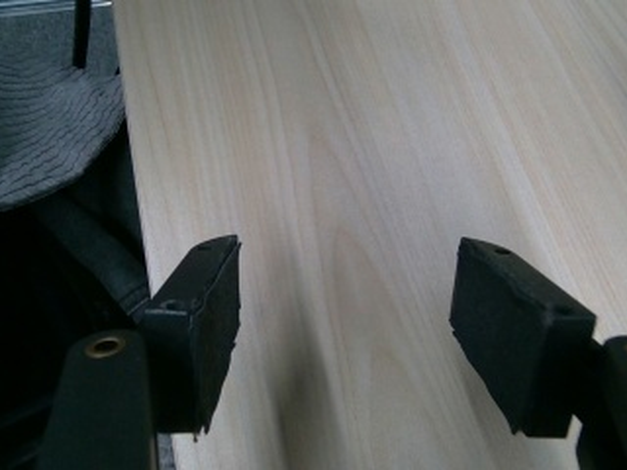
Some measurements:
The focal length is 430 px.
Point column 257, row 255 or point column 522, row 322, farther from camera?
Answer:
Point column 257, row 255.
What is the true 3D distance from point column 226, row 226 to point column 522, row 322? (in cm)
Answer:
10 centimetres.
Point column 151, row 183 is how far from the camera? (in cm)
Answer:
15 centimetres.
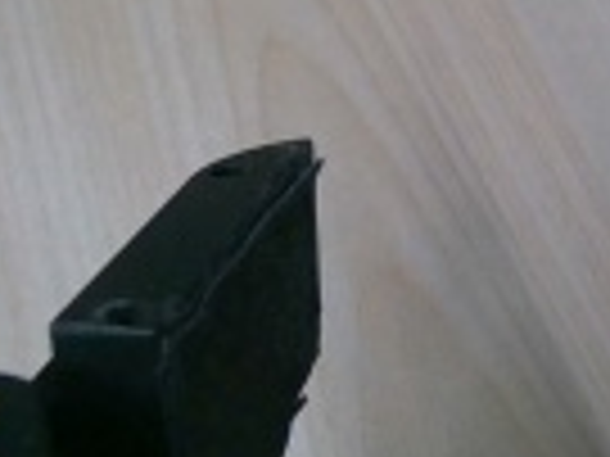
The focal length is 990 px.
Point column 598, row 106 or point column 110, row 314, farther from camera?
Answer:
Point column 598, row 106.
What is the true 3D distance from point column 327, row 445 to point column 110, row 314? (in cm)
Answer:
8 centimetres.
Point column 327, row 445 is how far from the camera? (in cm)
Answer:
14 centimetres.
